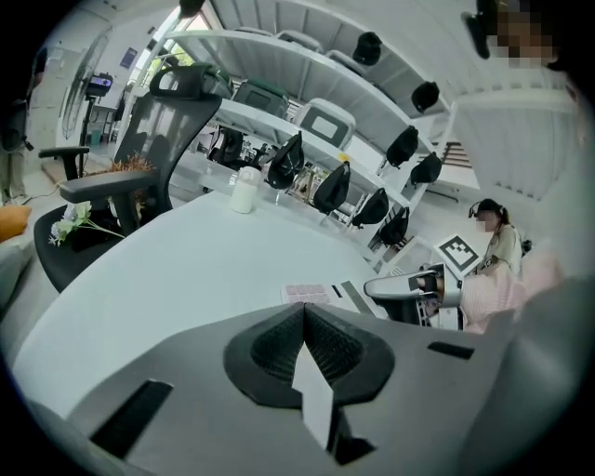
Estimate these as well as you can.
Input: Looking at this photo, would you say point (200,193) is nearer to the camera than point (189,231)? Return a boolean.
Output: False
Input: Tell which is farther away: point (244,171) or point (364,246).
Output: point (364,246)
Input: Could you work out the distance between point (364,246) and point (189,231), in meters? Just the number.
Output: 1.063
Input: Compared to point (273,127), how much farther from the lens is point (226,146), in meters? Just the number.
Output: 0.662
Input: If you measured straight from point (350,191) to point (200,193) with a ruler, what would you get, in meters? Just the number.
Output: 1.564
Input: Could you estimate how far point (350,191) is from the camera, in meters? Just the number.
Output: 1.466
